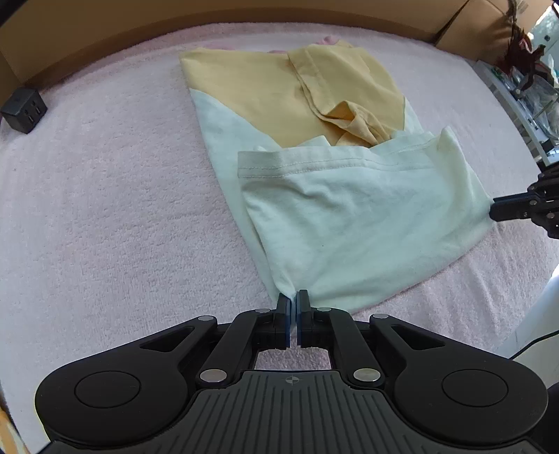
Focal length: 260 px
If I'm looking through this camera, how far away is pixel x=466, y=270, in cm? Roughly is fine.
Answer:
I'd estimate 20 cm.
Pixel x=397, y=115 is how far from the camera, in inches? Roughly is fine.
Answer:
Close to 9 in.
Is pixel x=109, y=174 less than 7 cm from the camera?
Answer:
no
